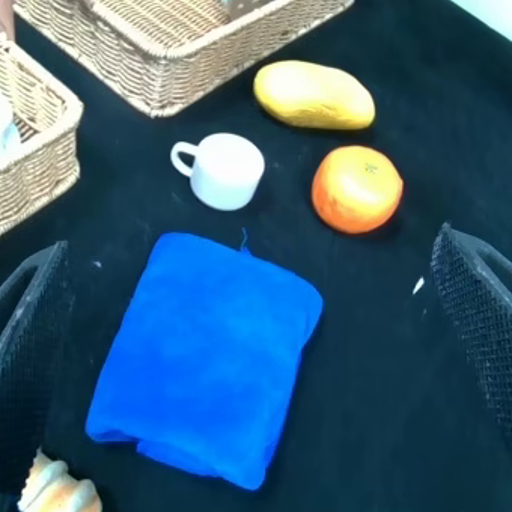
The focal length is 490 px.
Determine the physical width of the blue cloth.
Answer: 11.4 cm
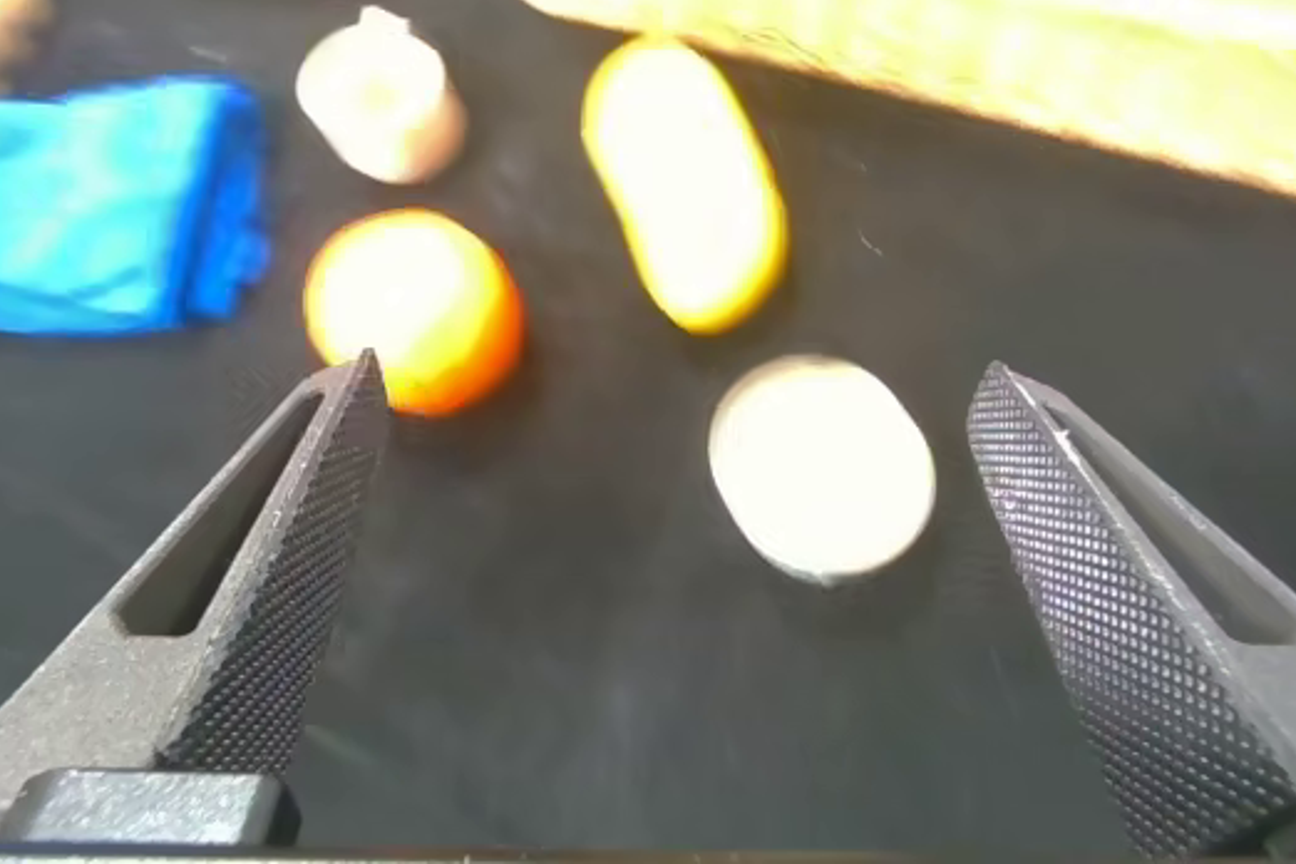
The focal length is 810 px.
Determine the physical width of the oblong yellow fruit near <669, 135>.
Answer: 5.7 cm
